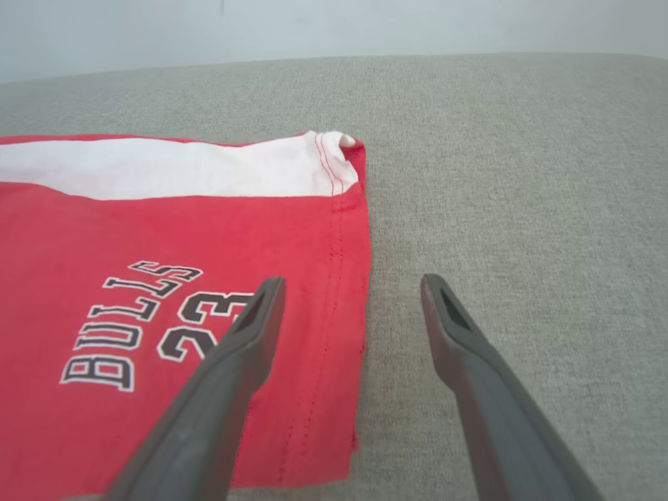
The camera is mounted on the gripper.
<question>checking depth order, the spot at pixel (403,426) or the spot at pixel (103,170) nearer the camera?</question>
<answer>The closer one is the spot at pixel (403,426).</answer>
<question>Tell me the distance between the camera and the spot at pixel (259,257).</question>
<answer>I'd say 15.4 cm.</answer>
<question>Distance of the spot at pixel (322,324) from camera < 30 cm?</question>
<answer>yes</answer>
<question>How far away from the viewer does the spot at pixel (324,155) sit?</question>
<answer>I'd estimate 17.3 cm.</answer>
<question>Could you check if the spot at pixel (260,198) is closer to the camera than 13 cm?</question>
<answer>no</answer>
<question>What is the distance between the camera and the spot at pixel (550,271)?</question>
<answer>Depth: 14.5 cm.</answer>
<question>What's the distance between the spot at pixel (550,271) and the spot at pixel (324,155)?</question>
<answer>12.0 cm</answer>
